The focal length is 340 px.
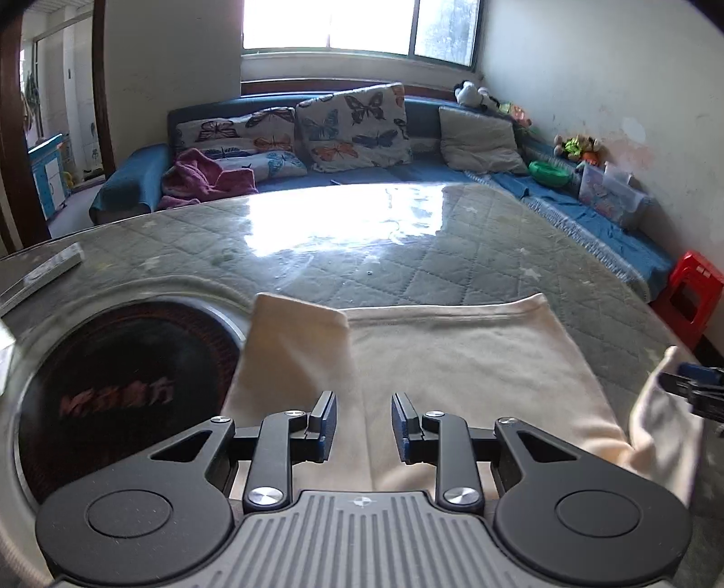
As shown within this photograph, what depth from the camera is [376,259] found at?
357 mm

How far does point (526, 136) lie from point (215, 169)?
6.843ft

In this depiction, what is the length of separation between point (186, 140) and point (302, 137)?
0.603 metres

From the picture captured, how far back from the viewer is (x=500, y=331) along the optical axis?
11.14 inches

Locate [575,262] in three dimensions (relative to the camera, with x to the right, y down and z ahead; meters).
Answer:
(0.304, -0.081, 0.410)

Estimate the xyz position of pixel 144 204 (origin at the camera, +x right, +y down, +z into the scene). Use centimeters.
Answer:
(-75.7, -39.5, 93.1)

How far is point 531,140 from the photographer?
197.0cm

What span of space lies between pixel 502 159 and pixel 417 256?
6.277ft

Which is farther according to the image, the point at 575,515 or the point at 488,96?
the point at 488,96

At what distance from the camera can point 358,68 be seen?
2.057 meters

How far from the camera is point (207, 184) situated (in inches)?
45.95

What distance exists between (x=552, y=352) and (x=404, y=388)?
14.6 cm

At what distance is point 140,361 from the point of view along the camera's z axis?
9.10 inches

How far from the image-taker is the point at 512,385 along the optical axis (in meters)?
0.237

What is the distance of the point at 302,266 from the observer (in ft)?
1.113

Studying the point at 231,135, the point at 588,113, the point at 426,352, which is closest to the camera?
the point at 426,352

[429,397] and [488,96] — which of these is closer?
[429,397]

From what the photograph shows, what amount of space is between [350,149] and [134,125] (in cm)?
122.6

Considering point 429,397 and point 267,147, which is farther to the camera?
point 267,147

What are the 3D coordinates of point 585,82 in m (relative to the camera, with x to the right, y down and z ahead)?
(1.512, -1.609, 1.472)

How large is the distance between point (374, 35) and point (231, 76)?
1.406 metres

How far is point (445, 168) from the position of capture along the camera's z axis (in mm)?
1776

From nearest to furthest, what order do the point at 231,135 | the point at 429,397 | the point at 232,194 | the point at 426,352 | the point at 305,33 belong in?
the point at 429,397 → the point at 426,352 → the point at 232,194 → the point at 231,135 → the point at 305,33
